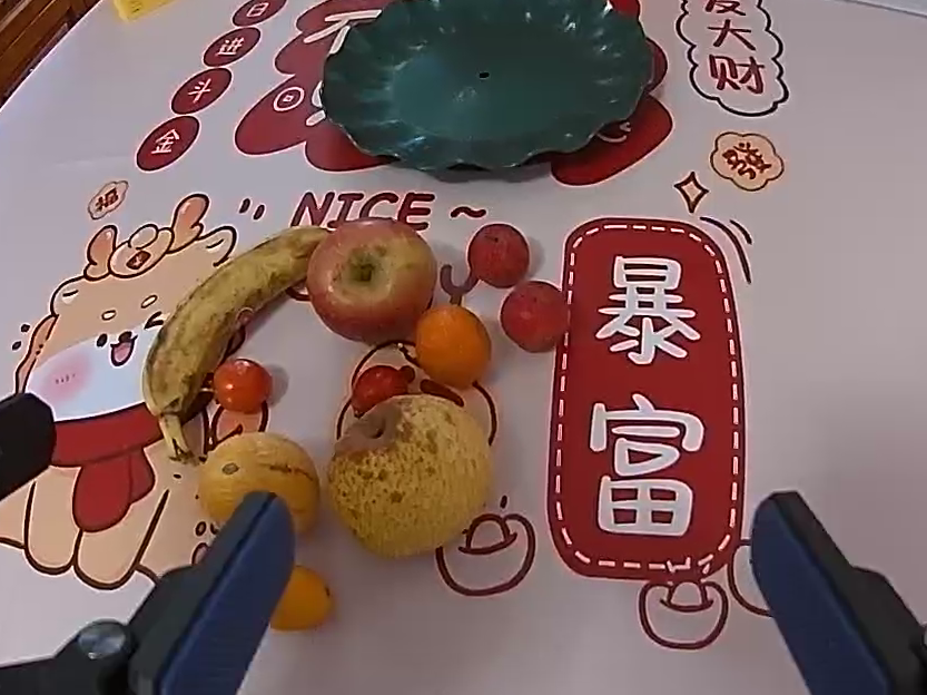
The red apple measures 6 centimetres across.
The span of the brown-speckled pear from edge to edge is 7 centimetres.
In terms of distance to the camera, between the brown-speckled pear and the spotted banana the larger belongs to the spotted banana.
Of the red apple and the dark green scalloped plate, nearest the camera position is the red apple.
